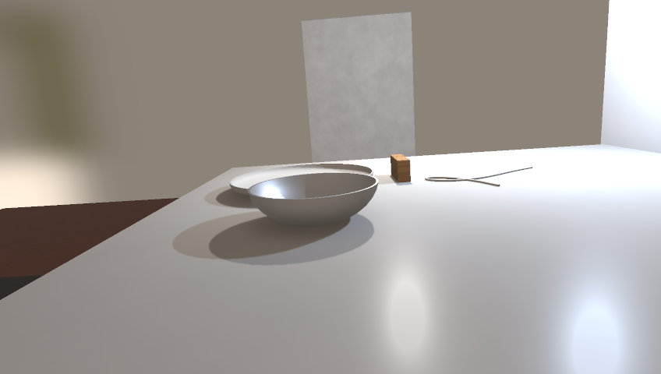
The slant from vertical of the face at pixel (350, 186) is 33 degrees.
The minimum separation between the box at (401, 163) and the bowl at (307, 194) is 168 mm.
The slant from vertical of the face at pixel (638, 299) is 90 degrees.
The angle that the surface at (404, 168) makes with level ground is 90 degrees.
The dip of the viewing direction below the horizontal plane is 11 degrees.
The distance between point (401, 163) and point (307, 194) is 220 mm.
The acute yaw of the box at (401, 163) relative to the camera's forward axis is 1 degree.
